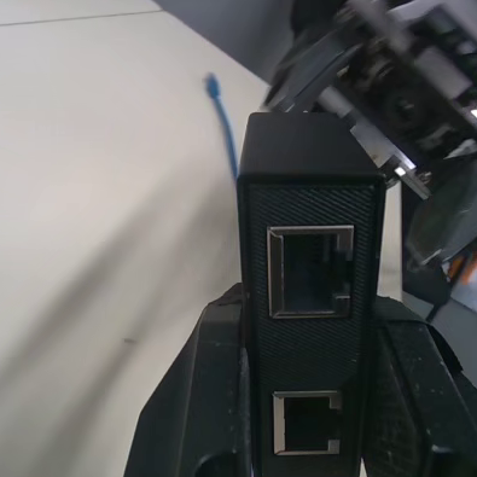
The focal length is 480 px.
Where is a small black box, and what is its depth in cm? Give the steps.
Pixel: (312, 191)
Edge pixels: (245, 297), (374, 297)
Size in pixels = 374 − 245 = 129 px
True size ≈ 2.0 cm
Distance from the camera = focal length × true size ÷ size in pixels = 480 × 2.0 ÷ 129 = 7.4 cm
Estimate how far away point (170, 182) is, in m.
0.377
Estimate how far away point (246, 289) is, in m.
0.075
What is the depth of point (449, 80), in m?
0.159
